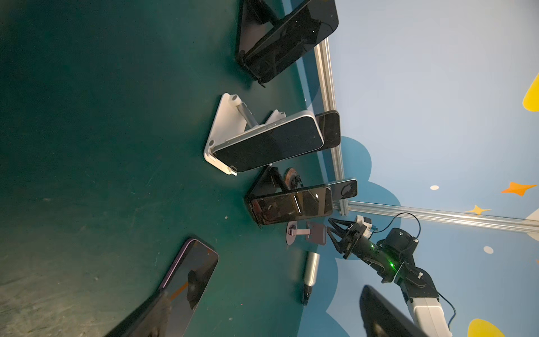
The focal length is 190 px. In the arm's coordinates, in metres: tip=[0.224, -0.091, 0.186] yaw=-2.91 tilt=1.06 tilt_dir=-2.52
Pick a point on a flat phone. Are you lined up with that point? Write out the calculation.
Flat phone: pixel (189, 277)
Spot straight below the gripper: (108, 230)
Offset right in the image ~ 0.082 m
Offset up in the image ~ -0.086 m
Image right, in the arm's axes = (cos(yaw), sin(yaw)) = (cos(-2.91), sin(-2.91)) = (-0.973, -0.230)
Image up, in the arm's axes = (-sin(yaw), cos(yaw)) = (0.230, -0.973)
Move = offset right * image right + offset up * image up = 0.082 * (-0.973, -0.230) + (-0.086) * (0.230, -0.973) = (-0.100, 0.065) m
Target = tip + move = (0.224, -0.091) + (-0.100, 0.065) = (0.124, -0.026) m
Distance to move = sqrt((-0.100)**2 + 0.065**2) = 0.119 m
Lined up (within 0.02 m)? 0.119 >= 0.02, so no
